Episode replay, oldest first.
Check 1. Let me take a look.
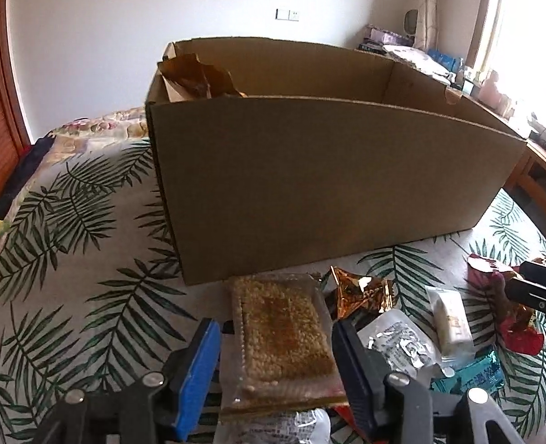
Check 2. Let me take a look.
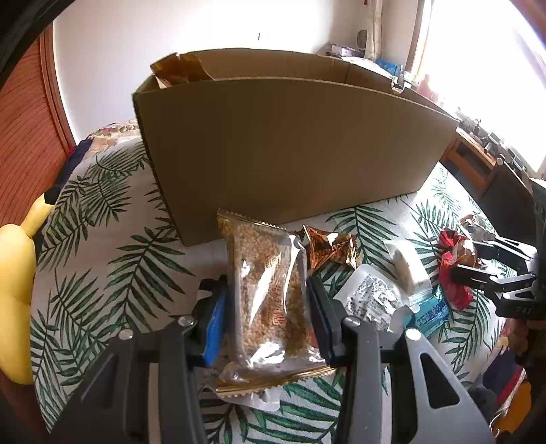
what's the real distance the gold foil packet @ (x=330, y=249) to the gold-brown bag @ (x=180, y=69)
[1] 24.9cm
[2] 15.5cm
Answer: 2
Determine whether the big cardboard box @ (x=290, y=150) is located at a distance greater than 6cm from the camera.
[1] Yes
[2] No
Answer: 1
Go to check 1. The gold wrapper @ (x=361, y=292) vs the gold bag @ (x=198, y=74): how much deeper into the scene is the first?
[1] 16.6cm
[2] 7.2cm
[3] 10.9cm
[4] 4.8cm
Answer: 4
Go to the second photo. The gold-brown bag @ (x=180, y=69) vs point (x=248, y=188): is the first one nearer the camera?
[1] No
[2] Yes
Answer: 2
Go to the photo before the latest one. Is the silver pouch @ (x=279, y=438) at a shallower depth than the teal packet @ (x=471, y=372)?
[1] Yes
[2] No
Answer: 1
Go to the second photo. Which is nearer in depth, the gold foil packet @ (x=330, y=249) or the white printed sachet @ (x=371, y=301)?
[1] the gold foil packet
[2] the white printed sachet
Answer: 2
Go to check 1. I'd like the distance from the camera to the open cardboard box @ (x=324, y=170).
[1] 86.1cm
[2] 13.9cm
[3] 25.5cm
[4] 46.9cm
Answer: 2
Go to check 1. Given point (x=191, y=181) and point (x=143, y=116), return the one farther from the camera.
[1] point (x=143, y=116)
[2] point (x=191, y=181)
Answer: 1
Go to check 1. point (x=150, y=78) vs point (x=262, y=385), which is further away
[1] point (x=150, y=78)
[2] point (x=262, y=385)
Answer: 1
